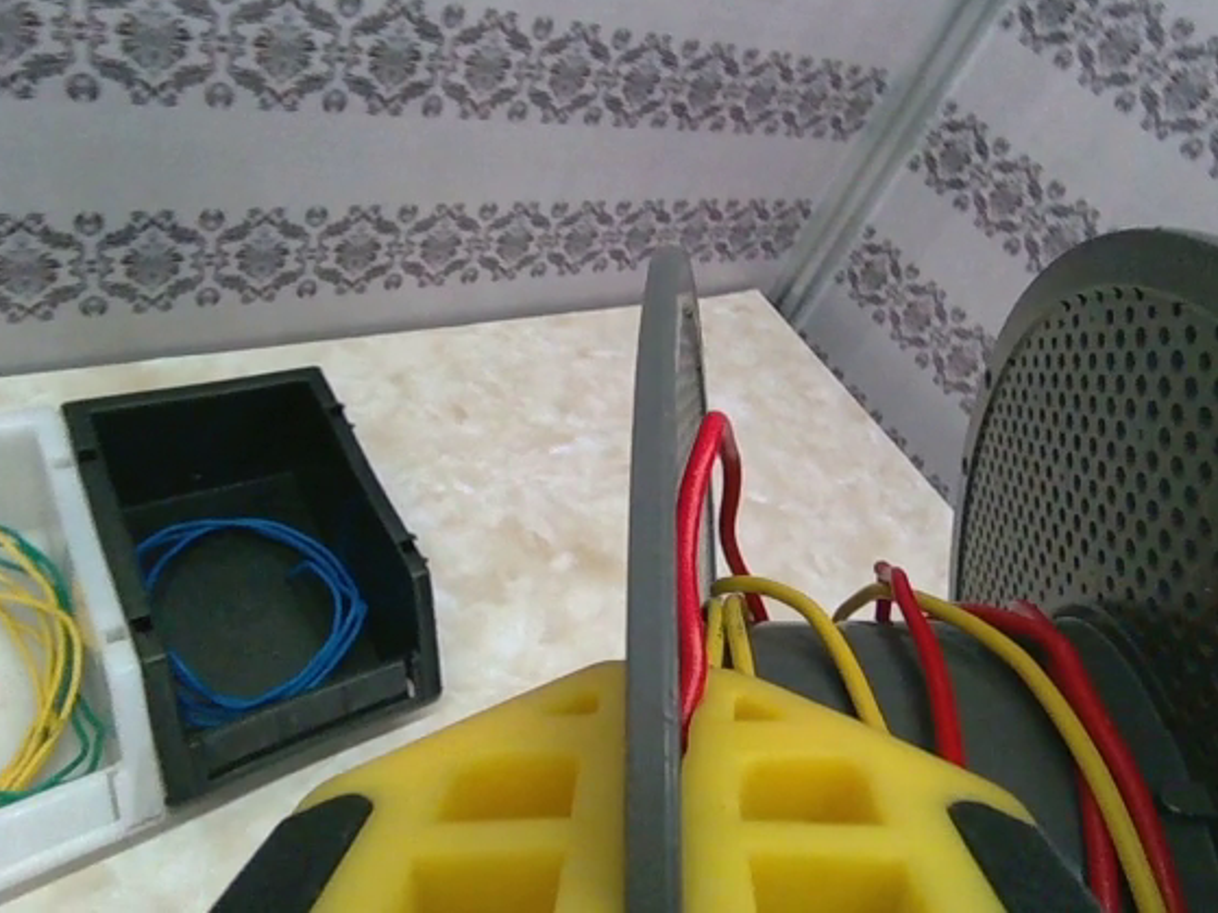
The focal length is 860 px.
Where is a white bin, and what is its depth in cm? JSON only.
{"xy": [22, 476], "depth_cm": 38.2}
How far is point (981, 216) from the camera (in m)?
0.73
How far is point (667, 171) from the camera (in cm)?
66.4
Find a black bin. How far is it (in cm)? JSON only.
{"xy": [260, 445], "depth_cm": 46.7}
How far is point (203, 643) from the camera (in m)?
0.41
